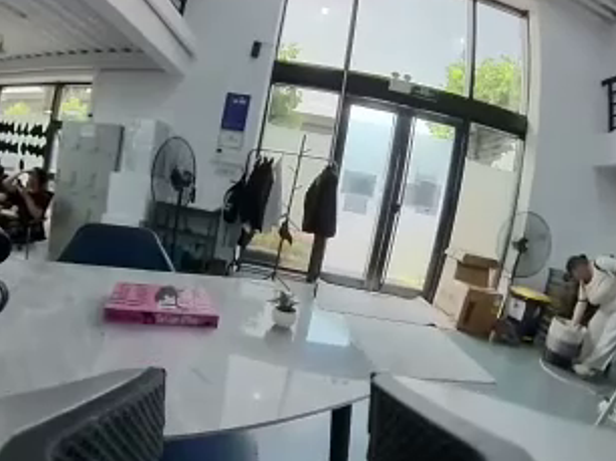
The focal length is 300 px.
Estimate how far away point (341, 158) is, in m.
3.785
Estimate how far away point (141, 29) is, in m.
2.483
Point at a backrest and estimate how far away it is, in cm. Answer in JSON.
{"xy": [95, 244], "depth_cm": 103.5}
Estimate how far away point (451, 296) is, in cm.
320.4
